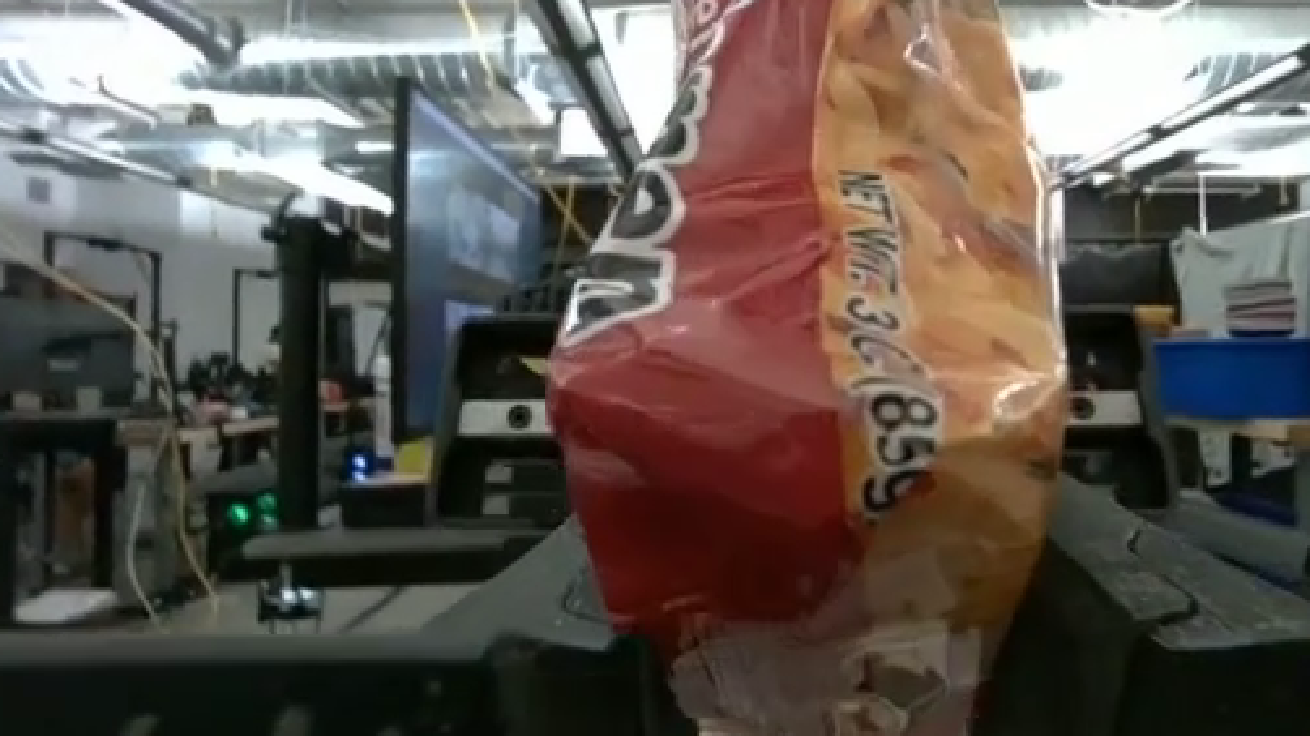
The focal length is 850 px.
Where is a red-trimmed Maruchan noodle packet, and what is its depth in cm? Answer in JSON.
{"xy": [792, 230], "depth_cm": 7.0}
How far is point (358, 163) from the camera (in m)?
4.83
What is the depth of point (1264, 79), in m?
4.11
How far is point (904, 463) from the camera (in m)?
0.06
